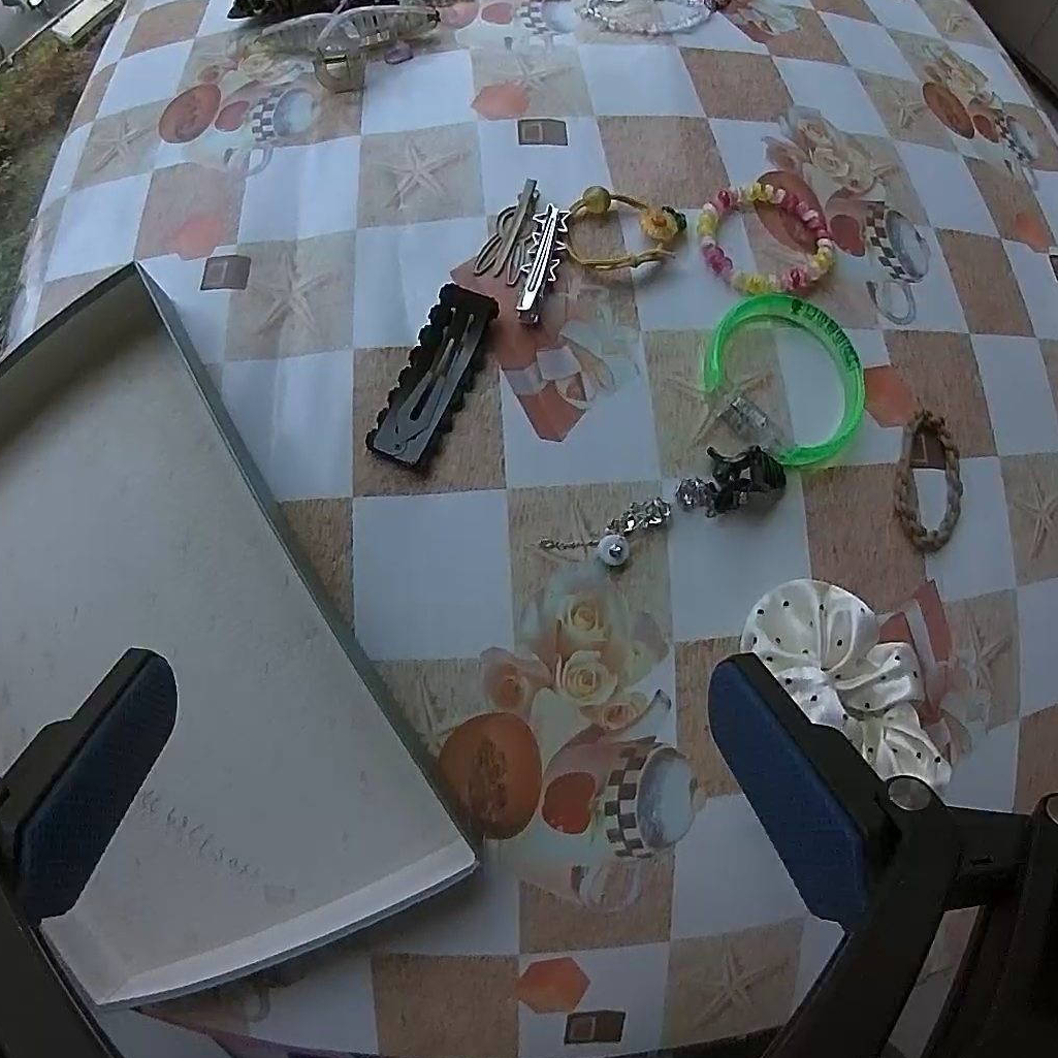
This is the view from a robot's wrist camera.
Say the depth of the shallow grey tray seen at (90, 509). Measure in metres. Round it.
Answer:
~0.27 metres
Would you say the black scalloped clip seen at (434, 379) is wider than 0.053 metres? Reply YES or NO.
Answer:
NO
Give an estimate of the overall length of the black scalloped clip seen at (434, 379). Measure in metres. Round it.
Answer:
~0.08 metres
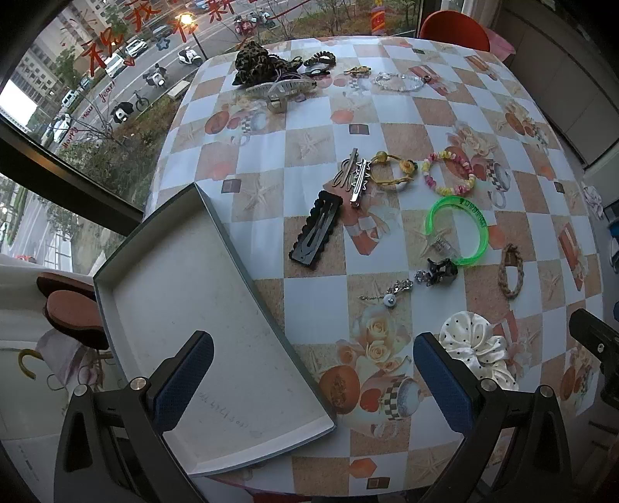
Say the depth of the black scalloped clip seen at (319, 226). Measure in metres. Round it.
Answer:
~0.24 metres
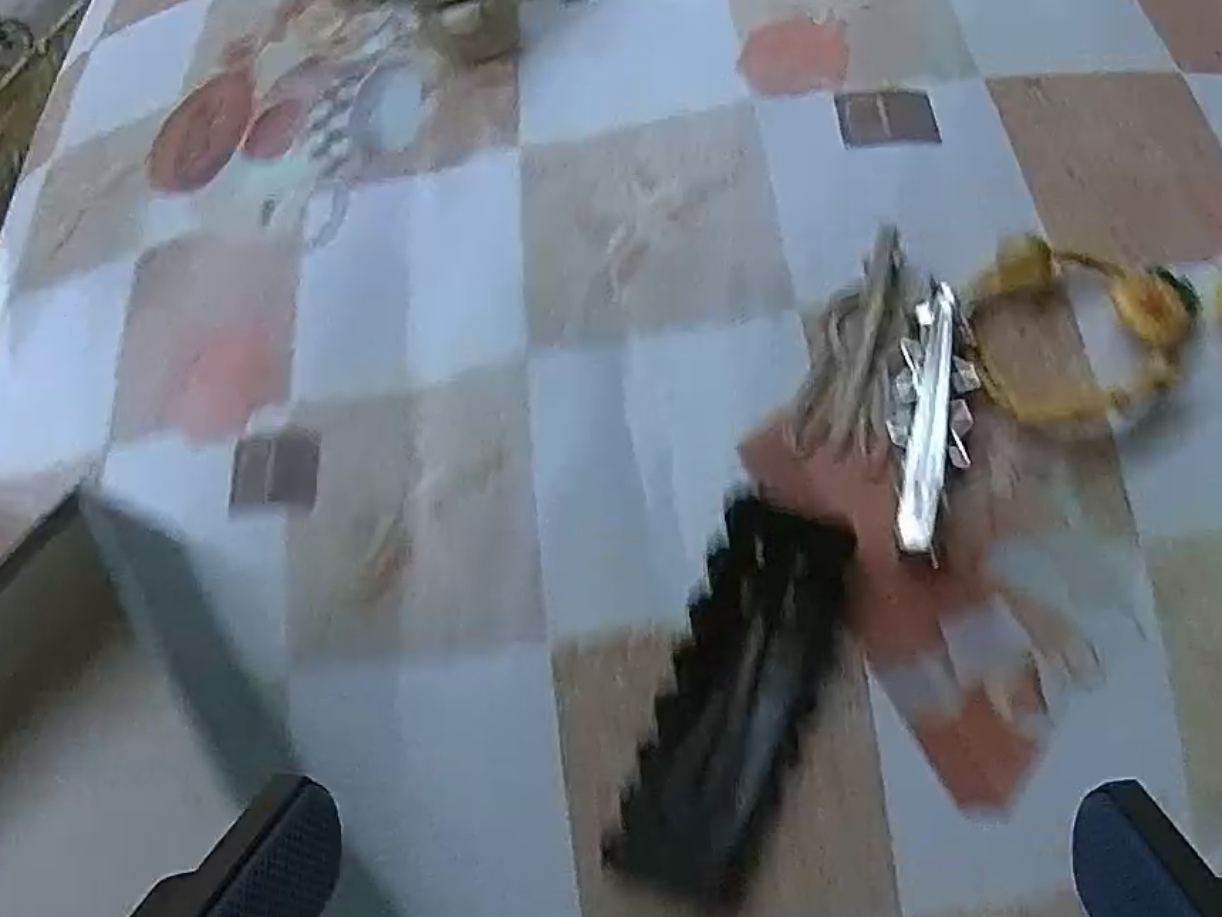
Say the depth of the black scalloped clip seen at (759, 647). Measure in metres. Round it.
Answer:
~0.17 metres
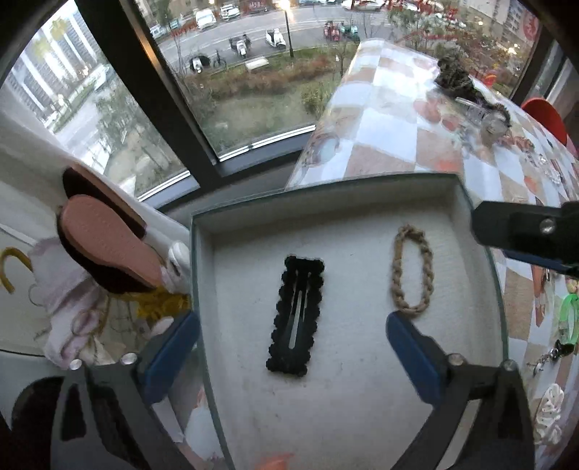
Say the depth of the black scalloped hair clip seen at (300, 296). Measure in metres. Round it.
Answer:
~0.15 metres
